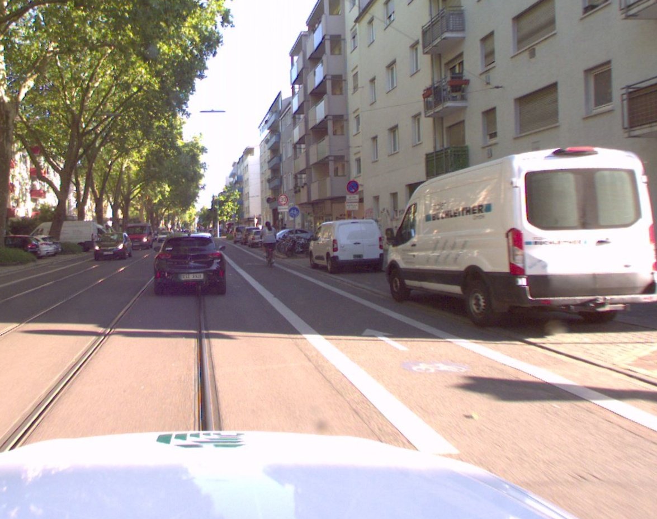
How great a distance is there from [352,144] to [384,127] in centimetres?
679

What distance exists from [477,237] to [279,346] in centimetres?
372

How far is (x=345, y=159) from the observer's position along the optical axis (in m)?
38.5

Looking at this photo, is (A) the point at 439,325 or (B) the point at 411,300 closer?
(A) the point at 439,325

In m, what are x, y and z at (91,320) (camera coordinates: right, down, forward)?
(-4.03, 1.06, 8.69)

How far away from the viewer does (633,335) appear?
8373 mm

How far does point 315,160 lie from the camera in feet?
138

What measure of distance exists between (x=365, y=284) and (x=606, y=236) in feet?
23.8

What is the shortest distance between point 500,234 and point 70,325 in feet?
21.7

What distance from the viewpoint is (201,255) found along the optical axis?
1181 cm

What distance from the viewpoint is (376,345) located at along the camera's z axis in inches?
289

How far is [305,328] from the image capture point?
850 centimetres

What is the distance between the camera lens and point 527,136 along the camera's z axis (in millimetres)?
19318

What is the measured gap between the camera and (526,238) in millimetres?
8247

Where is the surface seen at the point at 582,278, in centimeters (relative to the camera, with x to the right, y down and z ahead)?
(323, 22, 834)

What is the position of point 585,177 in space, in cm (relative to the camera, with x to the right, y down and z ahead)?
(331, -112, 838)

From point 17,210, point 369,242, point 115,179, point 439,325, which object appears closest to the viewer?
point 439,325

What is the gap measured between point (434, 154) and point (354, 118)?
14383mm

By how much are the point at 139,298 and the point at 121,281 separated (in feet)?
13.3

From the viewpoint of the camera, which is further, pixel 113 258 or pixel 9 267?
pixel 113 258

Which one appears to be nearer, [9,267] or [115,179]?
[9,267]

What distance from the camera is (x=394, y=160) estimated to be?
3013cm

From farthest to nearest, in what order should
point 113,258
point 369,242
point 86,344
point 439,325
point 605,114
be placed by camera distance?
point 113,258 > point 369,242 > point 605,114 > point 439,325 > point 86,344
